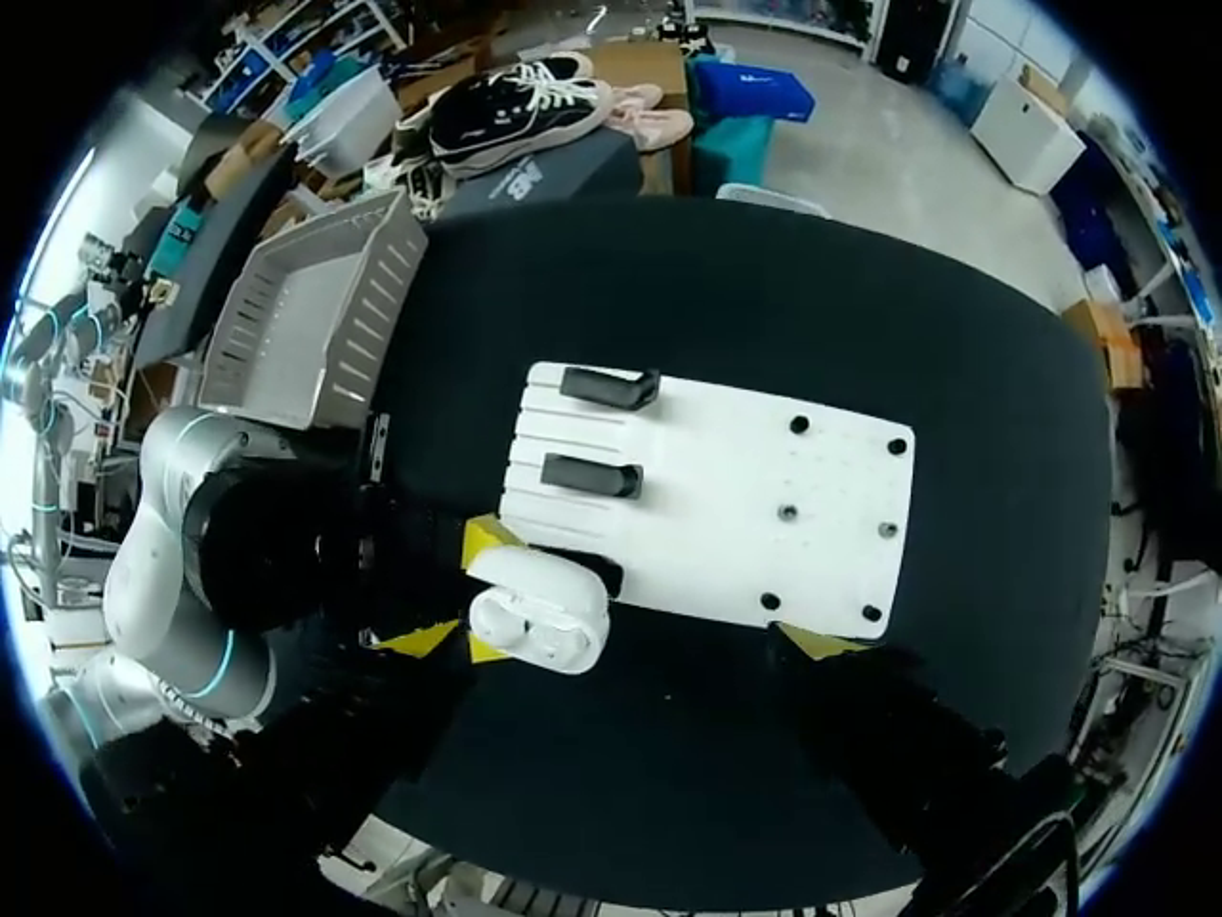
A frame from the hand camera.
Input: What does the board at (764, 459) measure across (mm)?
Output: 159 mm
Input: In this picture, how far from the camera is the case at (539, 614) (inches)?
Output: 5.1 in
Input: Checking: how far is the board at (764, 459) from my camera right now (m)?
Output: 0.262 m
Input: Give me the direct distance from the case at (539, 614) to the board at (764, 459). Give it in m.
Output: 0.193 m
